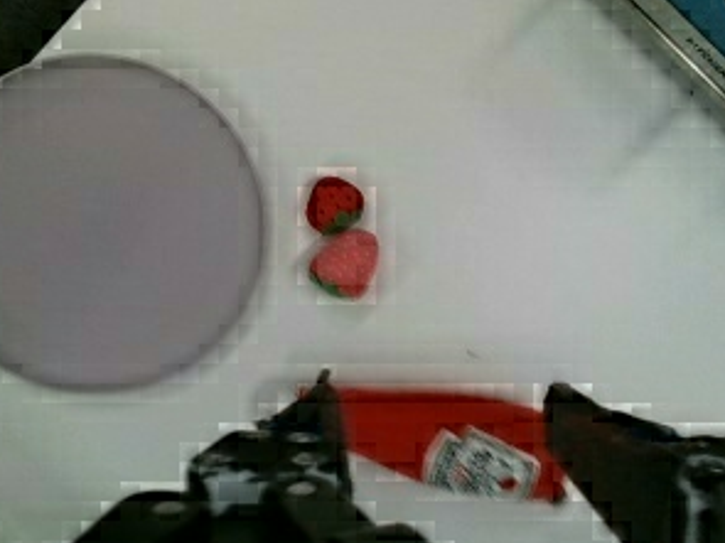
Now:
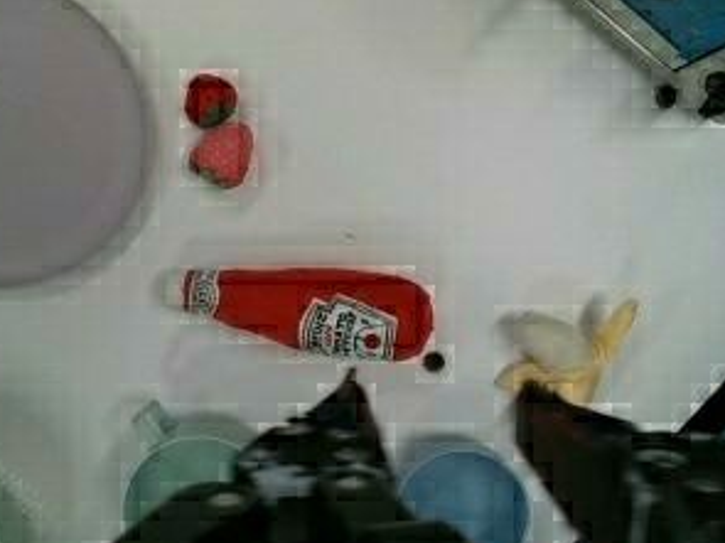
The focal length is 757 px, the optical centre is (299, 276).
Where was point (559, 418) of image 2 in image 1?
on the gripper
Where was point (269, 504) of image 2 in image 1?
on the gripper
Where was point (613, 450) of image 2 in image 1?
on the gripper
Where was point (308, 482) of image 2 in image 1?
on the gripper
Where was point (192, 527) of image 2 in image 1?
on the gripper
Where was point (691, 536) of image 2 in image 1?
on the gripper
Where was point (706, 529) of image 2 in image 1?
on the gripper
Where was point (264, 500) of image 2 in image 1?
on the gripper
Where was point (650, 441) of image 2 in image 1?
on the gripper
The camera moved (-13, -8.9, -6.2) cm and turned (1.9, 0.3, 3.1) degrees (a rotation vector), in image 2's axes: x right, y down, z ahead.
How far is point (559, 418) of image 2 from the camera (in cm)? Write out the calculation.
In image 1: it moves with the camera, so can't triangulate
Estimated depth ≈ 15.3 cm
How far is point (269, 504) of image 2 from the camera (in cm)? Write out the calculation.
In image 1: it moves with the camera, so can't triangulate
Estimated depth ≈ 10.6 cm
